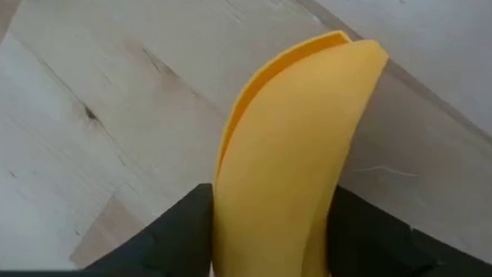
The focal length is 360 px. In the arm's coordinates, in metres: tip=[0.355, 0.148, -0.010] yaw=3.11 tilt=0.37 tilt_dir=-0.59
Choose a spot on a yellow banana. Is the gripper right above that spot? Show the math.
Yellow banana: at (287, 156)
Spot straight below the gripper: (267, 196)
Offset right in the image ~ 0.009 m
Offset up in the image ~ 0.018 m
Image right, in the arm's axes = (cos(yaw), sin(yaw)) = (cos(3.11), sin(3.11)) = (-1.000, 0.032)
Image up, in the arm's axes = (-sin(yaw), cos(yaw)) = (-0.032, -1.000)
Move = offset right * image right + offset up * image up = 0.009 * (-1.000, 0.032) + 0.018 * (-0.032, -1.000) = (-0.010, -0.018) m
Goal = tip + move = (0.355, 0.148) + (-0.010, -0.018) = (0.345, 0.130) m
Distance to move = sqrt((-0.010)**2 + (-0.018)**2) = 0.021 m
Lined up (within 0.02 m)? 0.021 >= 0.02, so no
